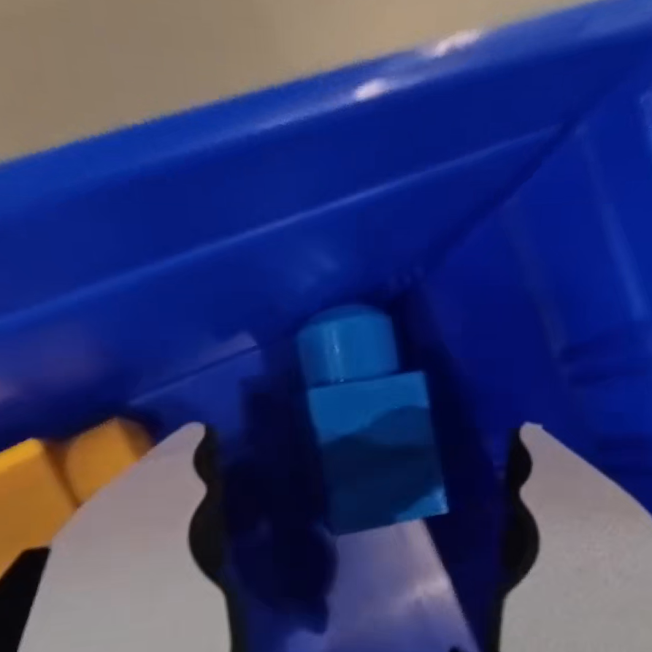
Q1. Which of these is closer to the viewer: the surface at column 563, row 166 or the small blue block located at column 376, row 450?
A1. the surface at column 563, row 166

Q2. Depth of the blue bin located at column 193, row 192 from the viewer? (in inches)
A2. 3.5 in

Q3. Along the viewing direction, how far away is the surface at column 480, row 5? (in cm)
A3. 21.7 cm

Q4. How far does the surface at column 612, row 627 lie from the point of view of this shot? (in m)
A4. 0.068 m

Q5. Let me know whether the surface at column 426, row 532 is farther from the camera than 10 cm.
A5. yep

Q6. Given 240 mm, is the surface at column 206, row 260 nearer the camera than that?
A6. yep

